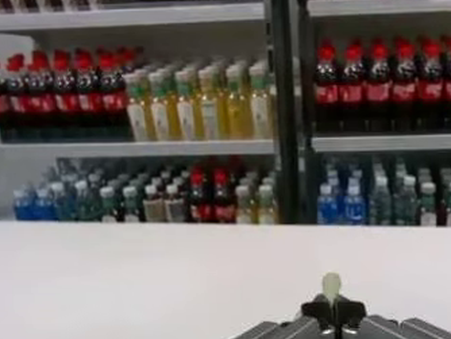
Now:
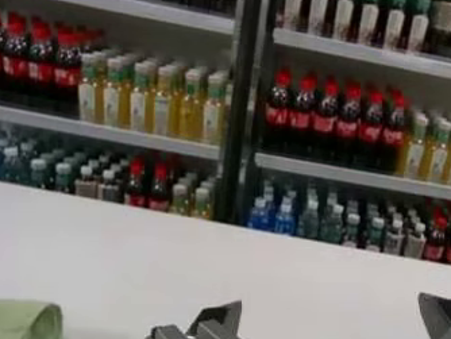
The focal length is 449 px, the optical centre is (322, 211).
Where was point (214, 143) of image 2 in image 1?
[267, 137]
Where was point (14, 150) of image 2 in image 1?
[83, 183]
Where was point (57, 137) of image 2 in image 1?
[121, 162]
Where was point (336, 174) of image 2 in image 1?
[401, 144]
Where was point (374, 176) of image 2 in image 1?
[443, 137]
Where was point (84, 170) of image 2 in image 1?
[149, 190]
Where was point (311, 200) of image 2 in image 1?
[378, 177]
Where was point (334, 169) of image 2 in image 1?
[397, 138]
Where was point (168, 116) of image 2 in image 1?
[216, 119]
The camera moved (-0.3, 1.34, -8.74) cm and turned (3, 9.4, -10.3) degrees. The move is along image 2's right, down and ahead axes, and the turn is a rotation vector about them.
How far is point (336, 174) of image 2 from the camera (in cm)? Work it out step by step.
Match in image 1: (401, 144)
Lens distortion: small
Without the rotation = (401, 144) rotated by (-3, -9.4, 10.3) degrees = (335, 177)
Shift in y = 177 - 174 = 3 px, too small to triangulate
Depth by eye ≈ 135.9 cm
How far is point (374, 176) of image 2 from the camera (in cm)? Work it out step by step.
Match in image 1: (443, 137)
Lens distortion: small
Without the rotation = (443, 137) rotated by (-3, -9.4, 10.3) degrees = (375, 178)
Shift in y = 178 - 176 = 2 px, too small to triangulate
Depth by eye ≈ 136.2 cm
